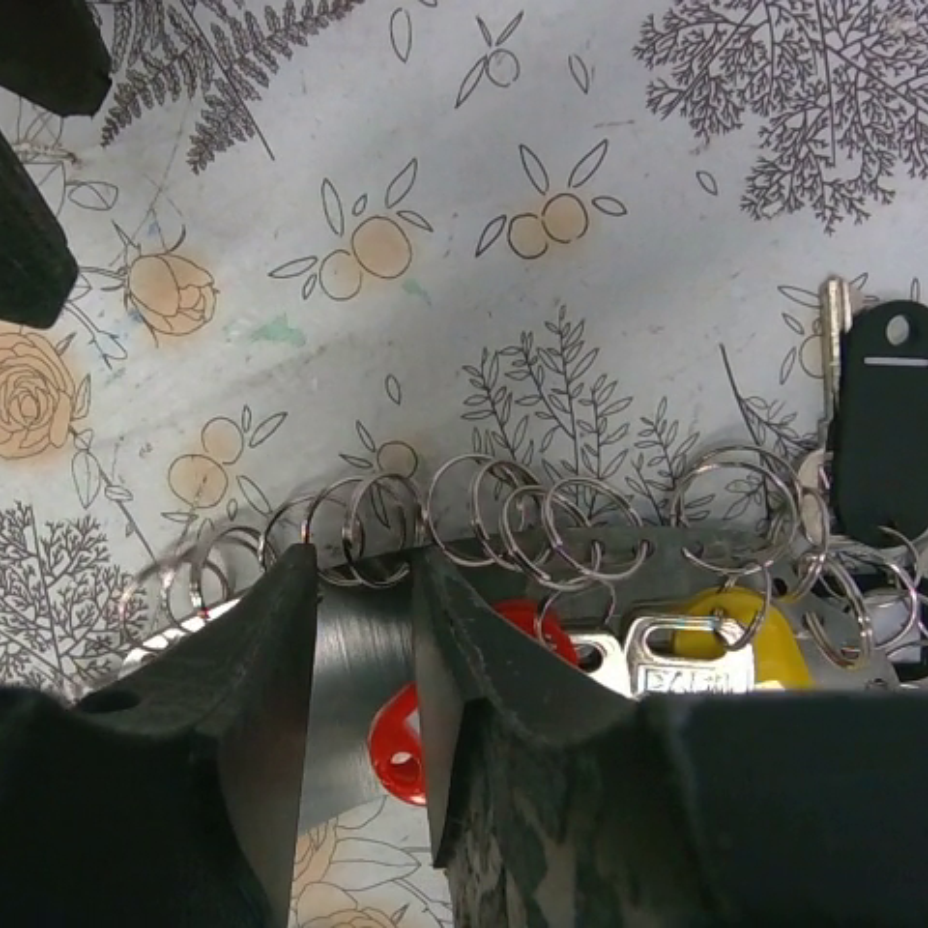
the yellow-tagged key lateral displacement: right by 79 millimeters
